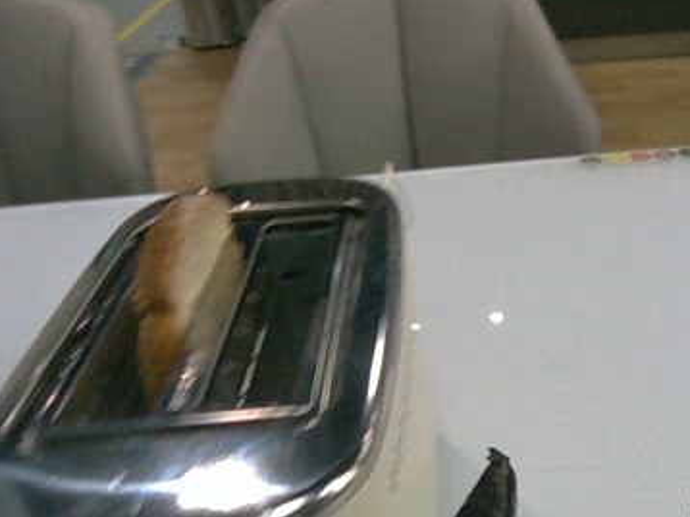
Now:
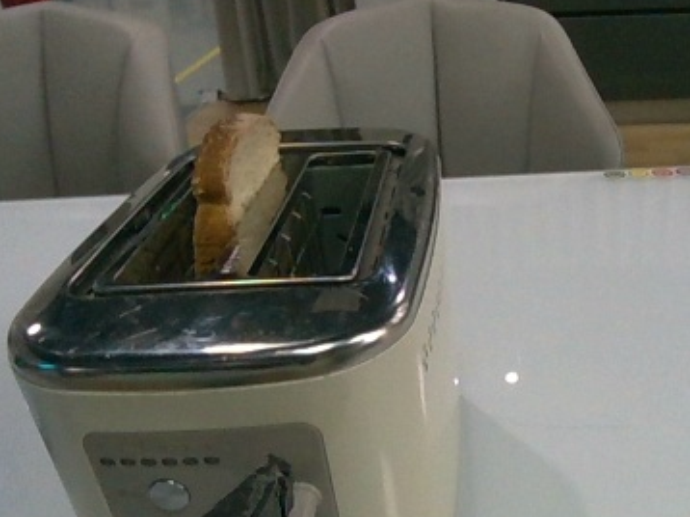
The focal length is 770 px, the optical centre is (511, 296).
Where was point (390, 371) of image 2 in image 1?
[358, 514]
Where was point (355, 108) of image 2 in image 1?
[320, 93]
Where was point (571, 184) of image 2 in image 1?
[547, 173]
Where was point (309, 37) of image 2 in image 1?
[266, 15]
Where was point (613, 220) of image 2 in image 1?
[591, 217]
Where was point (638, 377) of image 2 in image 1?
[620, 404]
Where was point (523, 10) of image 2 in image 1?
out of view
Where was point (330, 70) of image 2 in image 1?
[291, 50]
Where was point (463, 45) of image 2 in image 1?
[430, 17]
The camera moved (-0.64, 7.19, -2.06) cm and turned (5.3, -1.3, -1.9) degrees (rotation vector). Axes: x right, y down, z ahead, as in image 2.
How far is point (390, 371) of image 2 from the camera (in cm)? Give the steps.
Match in image 1: (358, 514)
Lens distortion: small
Corrected for the turn = (358, 514) rotated by (-5.3, 1.3, 1.9) degrees = (363, 587)
Parallax in y = 587 - 371 = 216 px
Pixels from centre = 587 - 296 = 291 px
Depth = (focal length * move down - pixels from centre * move ahead) / parallax = (770 * 7.19 - 291 * (-2.06)) / 216 = (5536.3 - (-599.46)) / 216 = 6135.76 / 216 = 28.4 cm
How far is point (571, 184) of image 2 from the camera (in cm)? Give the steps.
Match in image 1: (547, 173)
Lens distortion: small
Corrected for the turn = (547, 173) rotated by (-5.3, 1.3, 1.9) degrees = (567, 247)
Parallax in y = 247 - 184 = 63 px
Pixels from centre = 247 - 296 = -49 px
Depth = (focal length * move down - pixels from centre * move ahead) / parallax = (770 * 7.19 - (-49) * (-2.06)) / 63 = (5536.3 - 100.94) / 63 = 5435.36 / 63 = 86.3 cm
